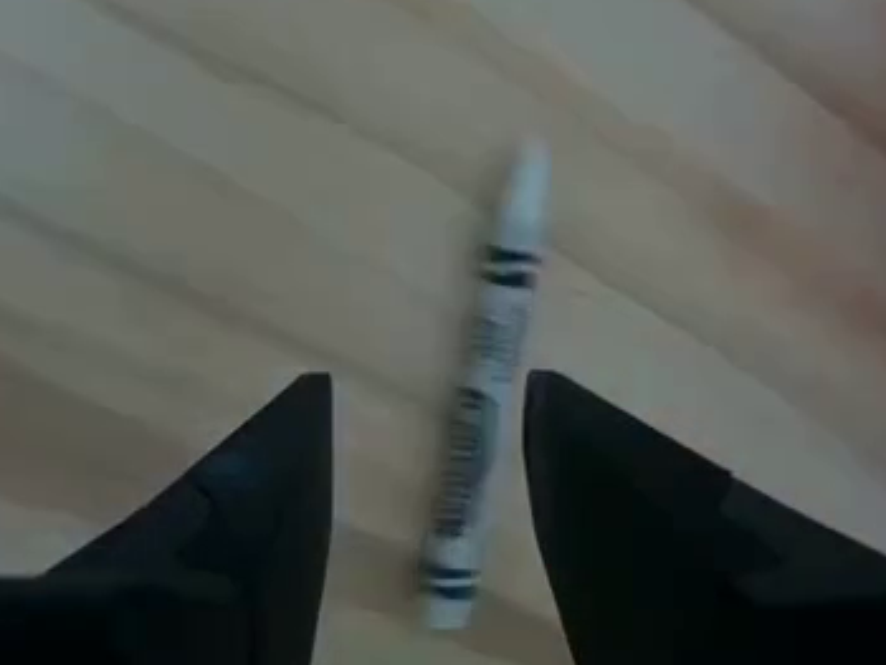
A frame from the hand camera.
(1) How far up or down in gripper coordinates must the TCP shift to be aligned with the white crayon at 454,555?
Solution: 2.1 inches down
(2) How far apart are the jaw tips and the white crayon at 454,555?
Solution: 2.5 inches
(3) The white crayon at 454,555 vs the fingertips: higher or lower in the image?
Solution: lower
